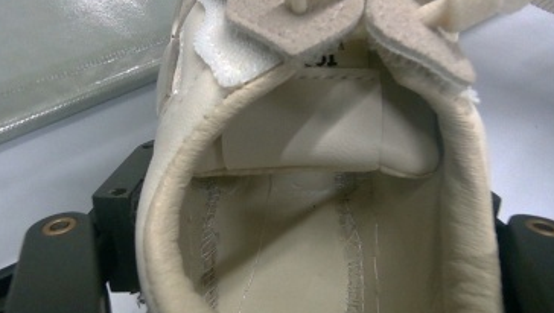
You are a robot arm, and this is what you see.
So how far away from us is the surface at (x=347, y=69) in this picture?
=> 65 mm
What distance is the surface at (x=215, y=284) from the camera at?
=> 92 mm
How far does the surface at (x=201, y=81) lie from the point of view of this shot?
=> 61 mm
What depth would a depth sensor at the camera report for the surface at (x=235, y=72)?
=> 58 mm
Given the surface at (x=429, y=101) and the surface at (x=113, y=6), return the one farther from the camera.
=> the surface at (x=113, y=6)
